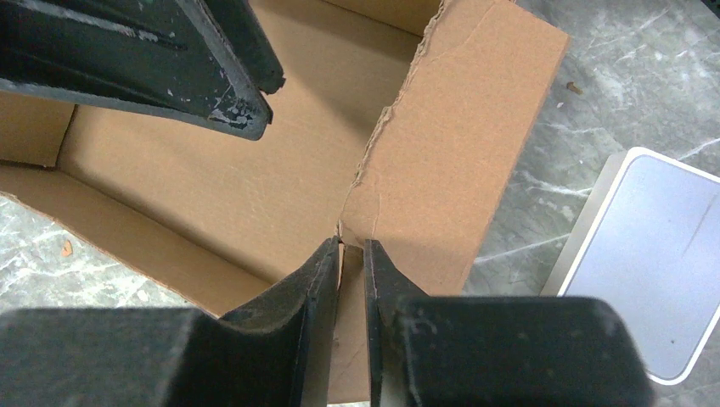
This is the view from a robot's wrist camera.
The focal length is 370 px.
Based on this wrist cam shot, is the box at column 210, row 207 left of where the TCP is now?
yes
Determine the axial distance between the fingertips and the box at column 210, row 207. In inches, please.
2.8
